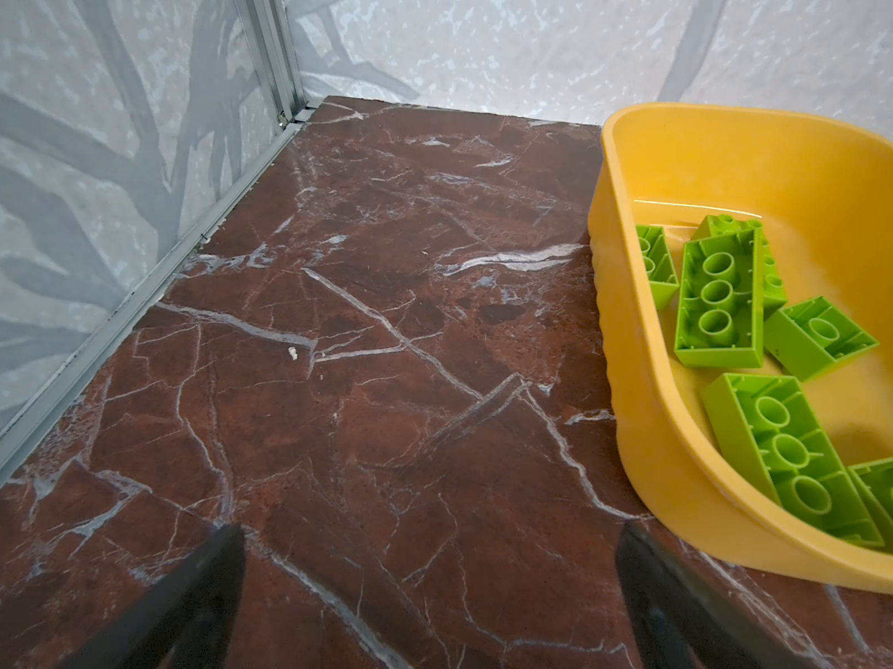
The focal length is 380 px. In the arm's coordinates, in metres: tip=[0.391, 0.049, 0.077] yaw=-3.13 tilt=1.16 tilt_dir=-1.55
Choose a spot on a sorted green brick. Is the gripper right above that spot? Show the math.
Sorted green brick: at (776, 444)
Spot straight below the gripper: (429, 591)
Error right in the picture ≈ 0.147 m
Error up in the picture ≈ 0.044 m
Picture right, in the arm's axes = (cos(yaw), sin(yaw)) = (cos(-3.13), sin(-3.13)) = (-1.000, -0.012)
Picture up, in the arm's axes = (-sin(yaw), cos(yaw)) = (0.012, -1.000)
Move = error right × picture right + error up × picture up = 0.147 × (-1.000, -0.012) + 0.044 × (0.012, -1.000) = (-0.146, -0.046) m
Goal = tip + move = (0.391, 0.049) + (-0.146, -0.046) = (0.245, 0.003) m
Length of the move = √((-0.146)² + (-0.046)²) = 0.153 m
Lined up (within 0.02 m)? 0.153 ≥ 0.02, so no
